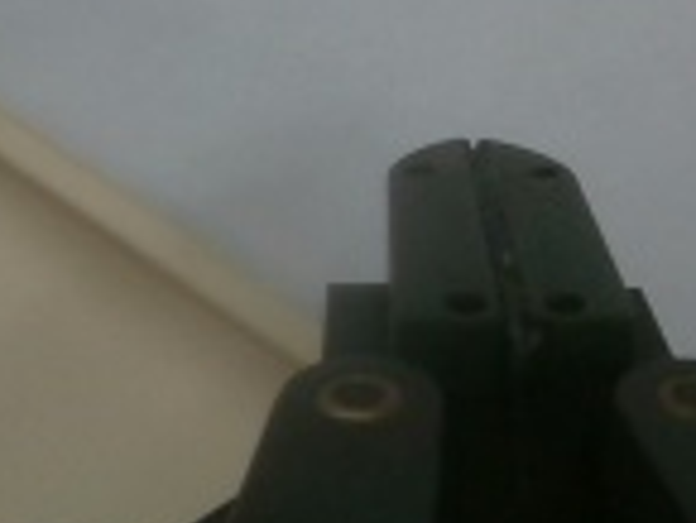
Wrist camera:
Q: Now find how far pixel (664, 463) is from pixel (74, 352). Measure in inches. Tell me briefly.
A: Between pixel (74, 352) and pixel (664, 463), the distance is 2.6 inches.
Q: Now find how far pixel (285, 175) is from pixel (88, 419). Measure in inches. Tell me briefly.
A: Between pixel (88, 419) and pixel (285, 175), the distance is 1.4 inches.
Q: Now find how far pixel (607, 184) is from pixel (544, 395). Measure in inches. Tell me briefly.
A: Between pixel (544, 395) and pixel (607, 184), the distance is 2.3 inches.
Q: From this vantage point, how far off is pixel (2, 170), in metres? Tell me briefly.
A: In this image, the depth of pixel (2, 170) is roughly 0.115 metres.
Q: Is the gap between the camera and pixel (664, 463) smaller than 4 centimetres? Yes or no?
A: no
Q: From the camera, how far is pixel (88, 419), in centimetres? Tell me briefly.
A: The camera is separated from pixel (88, 419) by 10.9 centimetres.
